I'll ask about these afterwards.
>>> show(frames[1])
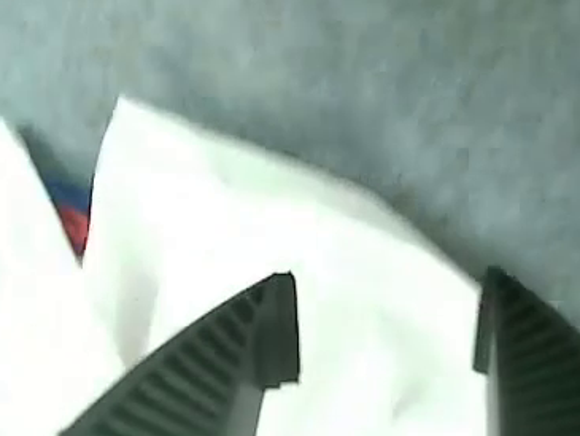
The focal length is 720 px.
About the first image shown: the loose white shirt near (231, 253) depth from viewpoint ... 0.19 meters
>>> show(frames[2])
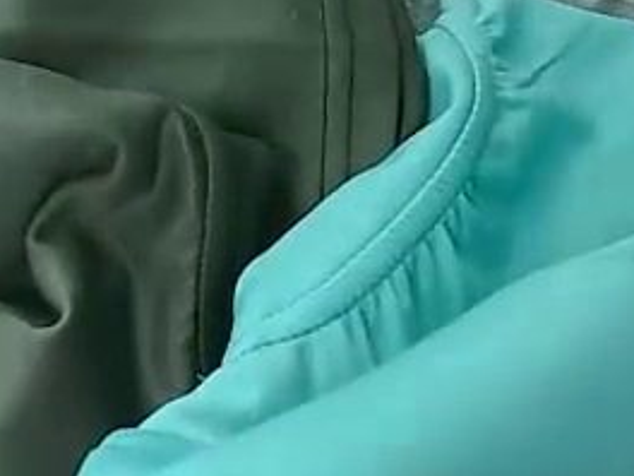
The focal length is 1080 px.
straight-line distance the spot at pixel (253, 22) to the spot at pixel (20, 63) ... 0.06 meters
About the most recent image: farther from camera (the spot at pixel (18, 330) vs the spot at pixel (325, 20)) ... The spot at pixel (325, 20)
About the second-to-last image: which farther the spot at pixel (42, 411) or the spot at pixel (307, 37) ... The spot at pixel (307, 37)
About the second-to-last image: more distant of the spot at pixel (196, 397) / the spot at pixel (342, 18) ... The spot at pixel (342, 18)
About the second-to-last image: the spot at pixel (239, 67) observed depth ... 0.22 meters
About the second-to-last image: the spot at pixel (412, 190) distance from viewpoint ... 0.21 meters
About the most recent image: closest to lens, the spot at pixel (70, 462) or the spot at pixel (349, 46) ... The spot at pixel (70, 462)
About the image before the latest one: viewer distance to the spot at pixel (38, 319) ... 0.19 meters
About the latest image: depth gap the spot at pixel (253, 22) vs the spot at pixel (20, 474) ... 0.04 meters
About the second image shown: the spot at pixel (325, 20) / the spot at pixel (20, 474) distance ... 0.13 meters
